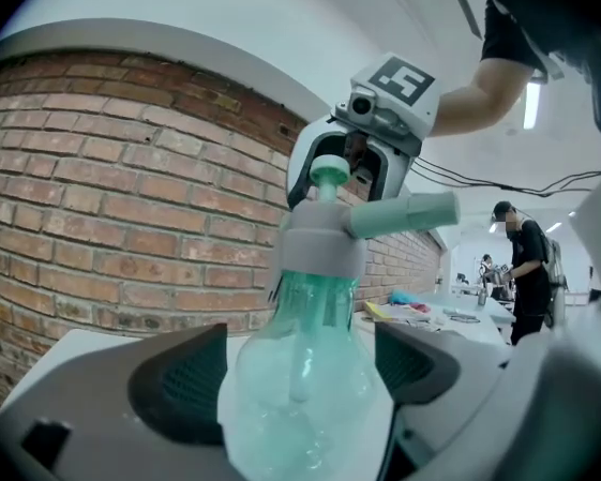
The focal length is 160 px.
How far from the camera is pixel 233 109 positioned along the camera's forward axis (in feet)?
1.230

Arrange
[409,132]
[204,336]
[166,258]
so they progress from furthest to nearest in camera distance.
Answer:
[166,258] → [409,132] → [204,336]

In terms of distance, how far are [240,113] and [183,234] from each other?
37.1 centimetres

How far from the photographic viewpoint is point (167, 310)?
0.280 metres

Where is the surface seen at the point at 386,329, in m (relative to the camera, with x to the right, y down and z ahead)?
(0.044, 0.045, 0.070)

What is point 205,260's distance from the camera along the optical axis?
339 millimetres

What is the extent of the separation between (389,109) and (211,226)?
385 mm

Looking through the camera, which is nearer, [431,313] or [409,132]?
[409,132]

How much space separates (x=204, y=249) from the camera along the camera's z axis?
33.9 centimetres

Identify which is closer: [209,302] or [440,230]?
[209,302]

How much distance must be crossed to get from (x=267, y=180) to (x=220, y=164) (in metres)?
0.133

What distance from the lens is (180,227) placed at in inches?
12.20

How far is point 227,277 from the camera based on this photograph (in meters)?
0.368

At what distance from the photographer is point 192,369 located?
0.153 ft

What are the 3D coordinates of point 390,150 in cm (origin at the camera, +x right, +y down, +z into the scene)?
(9.1, -9.3, 14.0)

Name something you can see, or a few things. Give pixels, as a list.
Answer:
- spray bottle [301, 401]

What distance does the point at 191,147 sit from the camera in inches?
12.57

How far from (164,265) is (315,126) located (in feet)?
1.230
